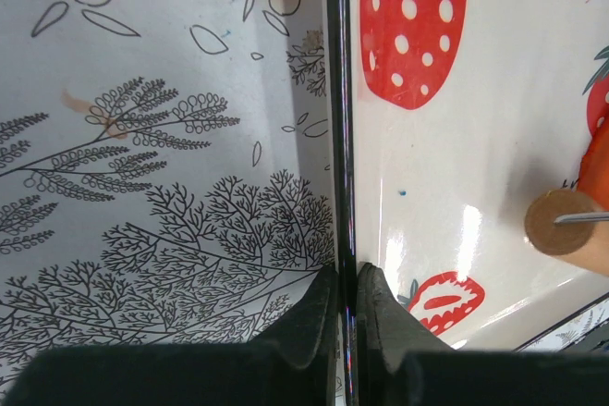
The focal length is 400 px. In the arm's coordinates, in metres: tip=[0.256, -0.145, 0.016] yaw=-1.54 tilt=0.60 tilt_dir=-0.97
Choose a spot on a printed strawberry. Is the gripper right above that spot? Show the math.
Printed strawberry: pixel (409, 28)
Where the gripper would land: (344, 266)
Offset right in the image ≈ 0.022 m
Offset up in the image ≈ 0.082 m
Image right, in the arm's axes = (cos(yaw), sin(yaw)) = (cos(-1.54), sin(-1.54)) = (0.031, -1.000)
Image up, in the arm's axes = (-sin(yaw), cos(yaw)) = (1.000, 0.031)
Move = offset right · image right + offset up · image up = 0.022 · (0.031, -1.000) + 0.082 · (1.000, 0.031) = (0.083, -0.019) m
Target = tip + move = (0.256, -0.145) + (0.083, -0.019) = (0.339, -0.164) m
Length of the move = √(0.083² + (-0.019)²) = 0.085 m
Lined up (within 0.02 m)? 0.085 ≥ 0.02, so no
